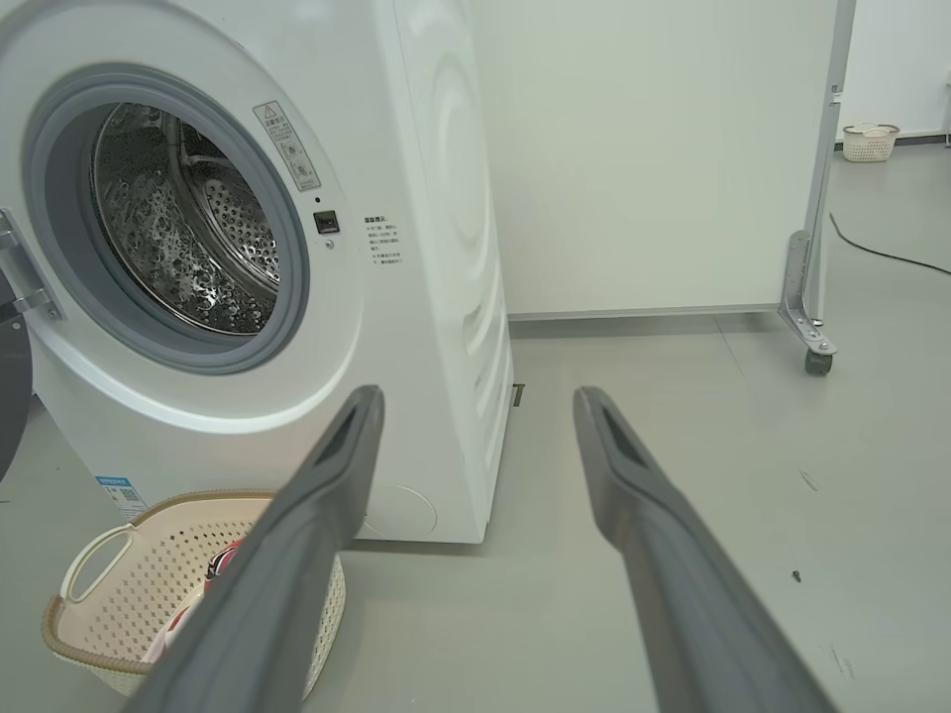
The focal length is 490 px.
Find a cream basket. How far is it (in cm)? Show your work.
Location: (113, 584)
Opposite edges: (76, 663), (199, 493)
Size in the image = √((199 − 76)² + (663 − 493)²) = 210 px
Physical size ≈ 23.9 cm
Distance = focal length × physical size / size in the image = 490 × 23.9 / 210 = 55.8 cm
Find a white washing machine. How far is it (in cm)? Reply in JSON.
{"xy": [431, 248], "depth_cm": 48.4}
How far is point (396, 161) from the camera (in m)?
0.425
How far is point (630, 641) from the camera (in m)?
0.562
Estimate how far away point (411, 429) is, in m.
0.585
